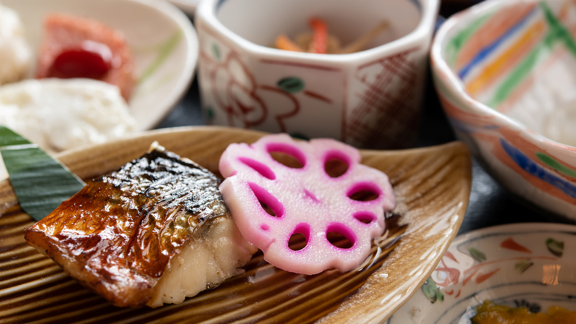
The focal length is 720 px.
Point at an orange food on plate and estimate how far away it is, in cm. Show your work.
Pixel: (85, 52)
Opposite edges: (44, 37), (132, 69)
Apparent size = √((132 − 44)² + (69 − 37)²) = 94 px
Actual size ≈ 3.8 cm
Depth = focal length × actual size ÷ apparent size = 720 × 3.8 ÷ 94 = 29.1 cm
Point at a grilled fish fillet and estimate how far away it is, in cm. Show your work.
Pixel: (145, 233)
Opposite edges: (25, 237), (238, 231)
Apparent size = √((238 − 25)² + (237 − 231)²) = 213 px
Actual size ≈ 5.6 cm
Depth = focal length × actual size ÷ apparent size = 720 × 5.6 ÷ 213 = 18.9 cm
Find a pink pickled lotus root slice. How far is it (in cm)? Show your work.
Pixel: (304, 202)
Opposite edges: (220, 171), (383, 230)
Apparent size = √((383 − 220)² + (230 − 171)²) = 173 px
Actual size ≈ 4.9 cm
Depth = focal length × actual size ÷ apparent size = 720 × 4.9 ÷ 173 = 20.4 cm
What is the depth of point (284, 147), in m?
0.22
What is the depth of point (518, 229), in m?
0.21
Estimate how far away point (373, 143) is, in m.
0.24
